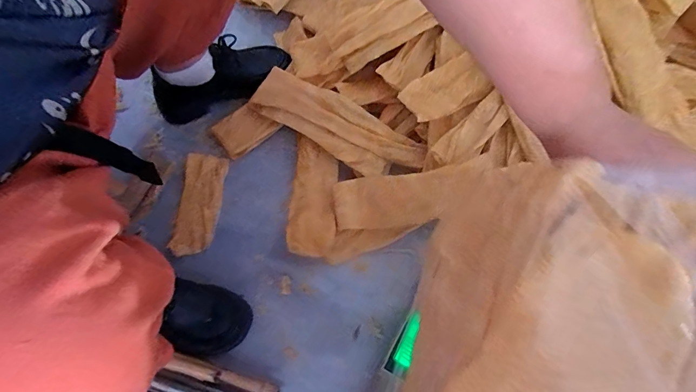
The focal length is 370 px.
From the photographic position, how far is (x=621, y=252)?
187 mm

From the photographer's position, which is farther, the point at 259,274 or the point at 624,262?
the point at 259,274

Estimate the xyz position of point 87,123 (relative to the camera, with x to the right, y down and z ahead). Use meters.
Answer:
(-0.250, -0.070, 0.352)

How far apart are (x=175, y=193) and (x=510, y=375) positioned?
58.9cm

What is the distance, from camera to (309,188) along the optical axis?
596mm

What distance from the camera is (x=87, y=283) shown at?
0.617 feet

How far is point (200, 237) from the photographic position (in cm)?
59.0

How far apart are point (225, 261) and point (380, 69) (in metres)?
0.397

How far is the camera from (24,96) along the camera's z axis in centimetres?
20.4

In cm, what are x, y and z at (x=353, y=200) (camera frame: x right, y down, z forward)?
(0.9, 0.6, 57.7)

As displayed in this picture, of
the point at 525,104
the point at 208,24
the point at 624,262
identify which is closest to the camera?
the point at 624,262

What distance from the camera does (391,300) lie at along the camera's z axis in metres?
0.560

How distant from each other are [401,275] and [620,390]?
1.339 feet

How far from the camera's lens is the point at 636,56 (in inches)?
18.72

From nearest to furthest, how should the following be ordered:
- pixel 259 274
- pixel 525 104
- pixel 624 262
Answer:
pixel 624 262 < pixel 525 104 < pixel 259 274

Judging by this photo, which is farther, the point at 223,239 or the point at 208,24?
the point at 223,239

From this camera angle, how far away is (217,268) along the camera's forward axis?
1.898 feet

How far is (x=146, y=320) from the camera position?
21.3 cm

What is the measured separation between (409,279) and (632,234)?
15.55 inches

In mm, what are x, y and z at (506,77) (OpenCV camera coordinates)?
(109, -82, 252)

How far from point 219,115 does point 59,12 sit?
487mm

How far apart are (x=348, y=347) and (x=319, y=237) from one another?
17.0 centimetres
